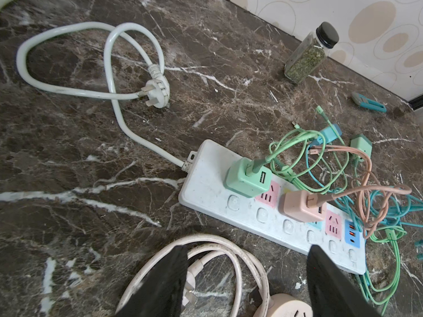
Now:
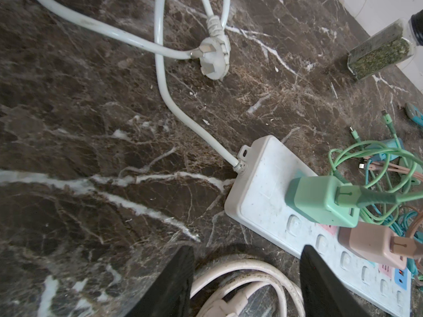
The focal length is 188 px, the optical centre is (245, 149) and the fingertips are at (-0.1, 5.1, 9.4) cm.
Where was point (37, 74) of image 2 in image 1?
[31, 128]
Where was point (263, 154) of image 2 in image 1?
[200, 154]
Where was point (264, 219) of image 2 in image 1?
[205, 200]
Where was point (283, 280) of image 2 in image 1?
[232, 247]
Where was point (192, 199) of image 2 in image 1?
[152, 196]
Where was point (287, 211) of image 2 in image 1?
[226, 192]
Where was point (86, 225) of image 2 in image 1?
[72, 221]
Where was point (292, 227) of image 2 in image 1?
[232, 204]
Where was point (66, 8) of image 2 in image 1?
[46, 83]
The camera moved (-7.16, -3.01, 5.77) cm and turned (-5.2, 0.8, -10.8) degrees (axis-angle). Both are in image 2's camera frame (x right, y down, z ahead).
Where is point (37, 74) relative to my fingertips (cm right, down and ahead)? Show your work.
In image 1: (31, 128)
Lens distortion: small
Corrected for the turn = (31, 128) rotated by (5.2, -0.8, 10.8) degrees = (29, 68)
Shift in x = 29 - 37 = -8 px, too small to triangulate
Depth: about 12.3 cm
Right of the camera: about -13.6 cm
Down from the camera: about -4.6 cm
Offset = (right, down, depth) - fingertips = (-13.6, -4.6, 12.3) - (-0.1, 5.1, 9.4) = (-13.5, -9.7, 2.9) cm
Would closing now pinch that exact spot? no
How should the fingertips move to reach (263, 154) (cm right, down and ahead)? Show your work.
In image 1: (200, 154)
Lens distortion: small
Corrected for the turn = (200, 154) rotated by (5.2, -0.8, 10.8) degrees = (199, 128)
Shift in x = 199 - 263 = -64 px
Pixels from centre = 199 - 245 = -46 px
Depth = (focal length * move right - pixels from centre * move ahead) / shift = (188 * (-7.16) - (-46) * 5.77) / (-64) = (-1346.08 - (-265.42)) / (-64) = -1080.66 / (-64) = 16.9 cm
Right of the camera = (x - centre x) * depth / focal length = (263 - 245) * 16.9 / 188 = 1.6 cm
Down from the camera = (y - centre y) * depth / focal length = (154 - 149) * 16.9 / 188 = 0.4 cm
Offset = (right, down, depth) - fingertips = (1.6, 0.4, 16.9) - (-0.1, 5.1, 9.4) = (1.7, -4.7, 7.5) cm
Would closing now pinch that exact spot? no
